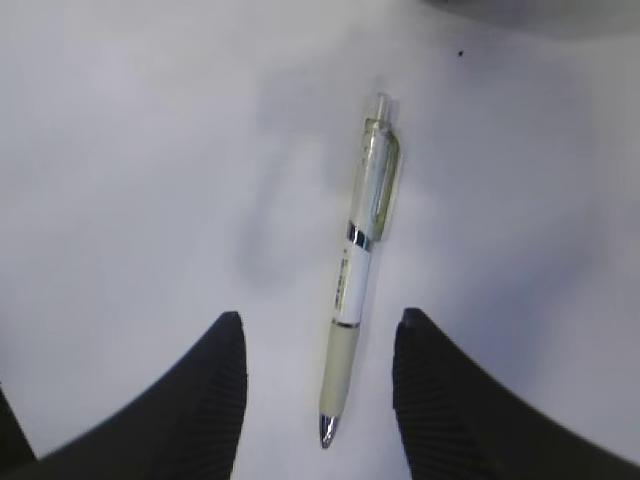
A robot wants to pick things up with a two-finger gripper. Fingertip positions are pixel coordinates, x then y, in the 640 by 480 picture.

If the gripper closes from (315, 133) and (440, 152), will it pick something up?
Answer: No

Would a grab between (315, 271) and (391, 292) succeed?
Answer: Yes

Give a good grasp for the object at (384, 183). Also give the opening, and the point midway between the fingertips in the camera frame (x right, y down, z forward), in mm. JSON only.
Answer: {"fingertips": [[313, 278], [392, 295]], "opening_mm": 35, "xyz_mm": [13, 29, 210]}

